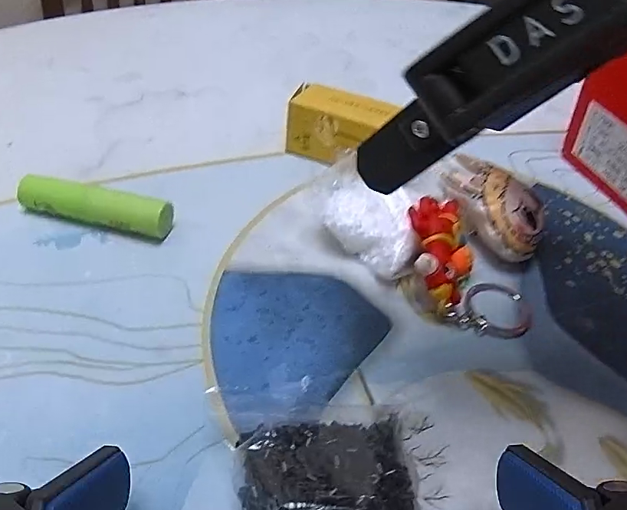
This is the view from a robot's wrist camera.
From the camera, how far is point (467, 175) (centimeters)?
26.0 cm
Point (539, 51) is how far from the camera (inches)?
4.4 in
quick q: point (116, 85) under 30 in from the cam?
Yes
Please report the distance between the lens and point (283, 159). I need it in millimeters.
309 mm
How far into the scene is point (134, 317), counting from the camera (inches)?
8.5 in
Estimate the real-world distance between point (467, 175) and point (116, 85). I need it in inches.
9.8 in
